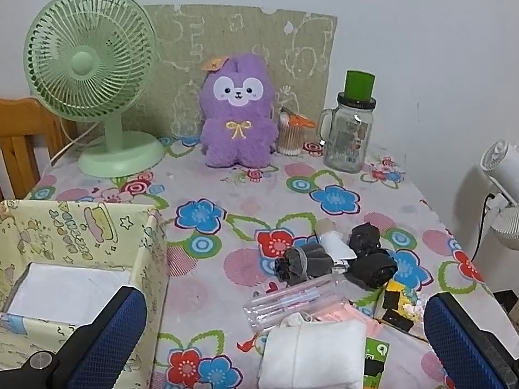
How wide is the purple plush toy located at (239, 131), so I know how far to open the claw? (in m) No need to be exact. It measures about 0.12 metres.
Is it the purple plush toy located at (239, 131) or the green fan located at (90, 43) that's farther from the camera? It would be the purple plush toy.
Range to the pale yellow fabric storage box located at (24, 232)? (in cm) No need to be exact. Roughly 29 centimetres from the viewpoint.
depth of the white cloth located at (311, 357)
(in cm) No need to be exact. 25 centimetres or so.
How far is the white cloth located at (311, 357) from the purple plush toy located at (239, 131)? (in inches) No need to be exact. 16 inches
